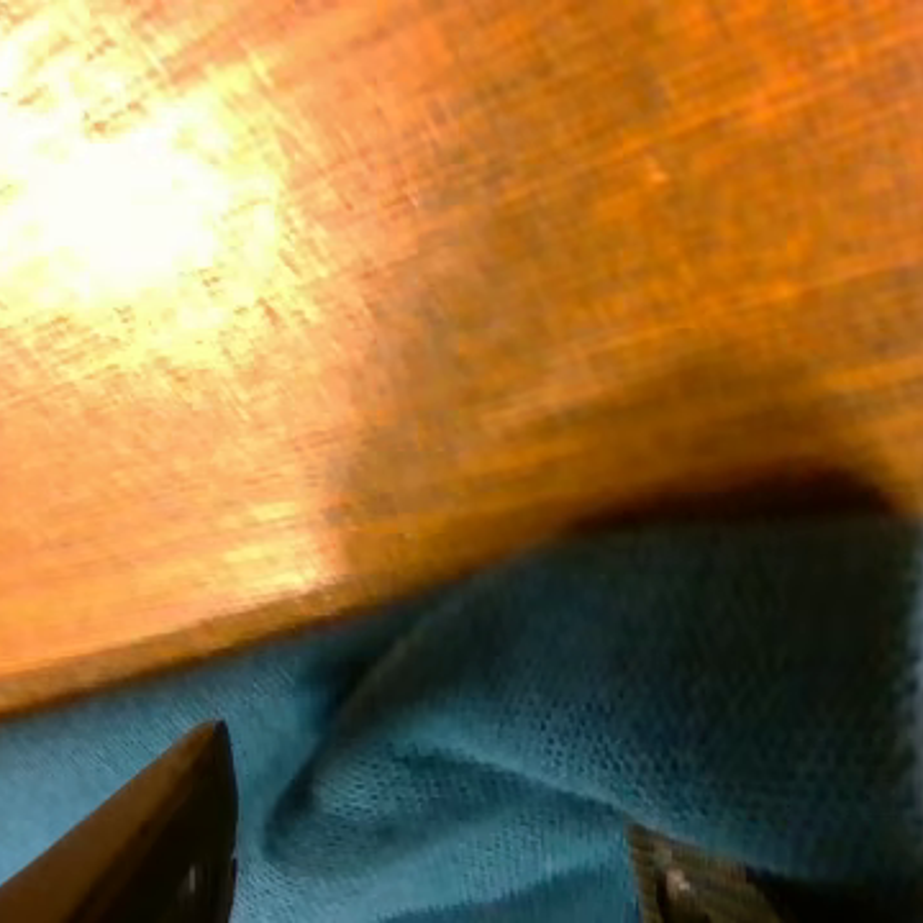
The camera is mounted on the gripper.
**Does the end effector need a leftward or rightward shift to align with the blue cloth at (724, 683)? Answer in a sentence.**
Relative to the gripper, the blue cloth is on the right.

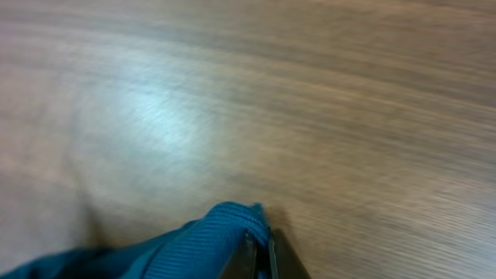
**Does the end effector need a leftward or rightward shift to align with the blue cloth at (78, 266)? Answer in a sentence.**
Relative to the gripper, the blue cloth is on the left.

